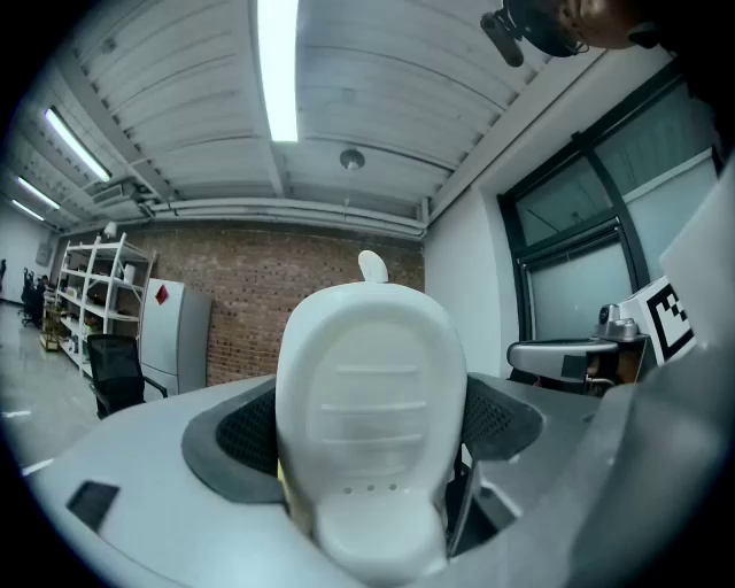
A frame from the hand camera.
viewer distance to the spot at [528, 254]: 3.5 ft
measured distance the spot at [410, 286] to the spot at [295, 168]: 6.2 ft
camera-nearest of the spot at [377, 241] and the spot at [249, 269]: the spot at [249, 269]
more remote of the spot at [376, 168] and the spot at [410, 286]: the spot at [410, 286]
